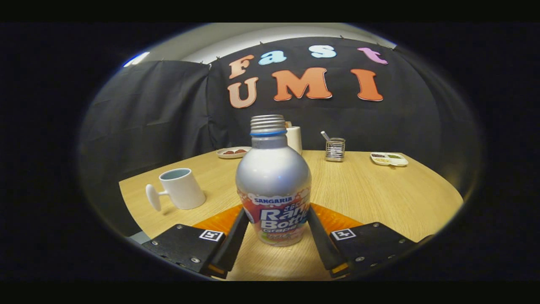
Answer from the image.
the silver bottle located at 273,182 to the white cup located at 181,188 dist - 0.23 m
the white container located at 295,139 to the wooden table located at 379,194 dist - 0.39 m
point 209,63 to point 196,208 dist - 1.34 m
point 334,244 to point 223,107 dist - 1.15 m
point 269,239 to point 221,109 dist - 1.08 m
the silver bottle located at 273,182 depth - 0.09 m
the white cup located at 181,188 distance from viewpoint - 0.22 m
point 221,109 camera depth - 0.98 m
